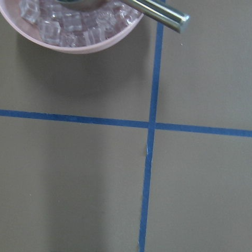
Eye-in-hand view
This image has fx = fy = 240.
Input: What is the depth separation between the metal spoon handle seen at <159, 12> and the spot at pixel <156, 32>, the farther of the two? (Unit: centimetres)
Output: 12.2 centimetres
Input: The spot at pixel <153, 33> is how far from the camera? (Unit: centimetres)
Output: 37.4 centimetres
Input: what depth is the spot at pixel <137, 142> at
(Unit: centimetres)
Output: 37.4 centimetres
